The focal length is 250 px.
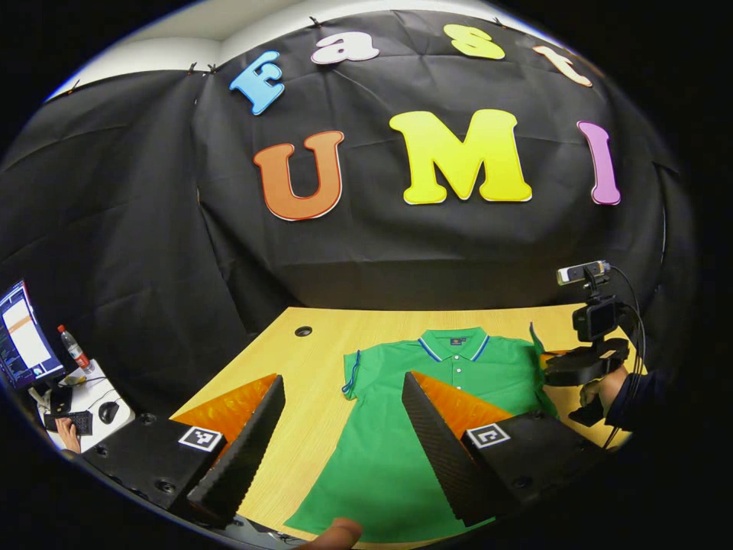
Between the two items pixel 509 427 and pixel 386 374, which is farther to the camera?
pixel 386 374

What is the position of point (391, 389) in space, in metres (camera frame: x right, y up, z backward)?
(0.052, -0.248, -0.421)

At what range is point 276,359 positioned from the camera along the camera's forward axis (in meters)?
0.536

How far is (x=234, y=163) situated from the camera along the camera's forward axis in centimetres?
62.9

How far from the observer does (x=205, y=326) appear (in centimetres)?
68.8

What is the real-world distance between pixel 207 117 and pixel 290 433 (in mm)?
1063

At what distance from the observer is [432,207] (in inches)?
22.53

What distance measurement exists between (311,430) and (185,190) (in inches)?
32.66

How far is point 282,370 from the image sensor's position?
0.494 metres

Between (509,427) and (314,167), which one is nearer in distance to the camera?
(509,427)

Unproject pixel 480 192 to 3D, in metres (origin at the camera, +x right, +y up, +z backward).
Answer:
(0.284, 0.228, -0.524)

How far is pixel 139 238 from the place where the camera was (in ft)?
1.530

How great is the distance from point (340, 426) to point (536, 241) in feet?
2.144

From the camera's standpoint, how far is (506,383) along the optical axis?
1.189 ft

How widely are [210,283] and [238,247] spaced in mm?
173

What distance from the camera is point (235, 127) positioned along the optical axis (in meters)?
0.596

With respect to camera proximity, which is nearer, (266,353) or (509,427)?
(509,427)
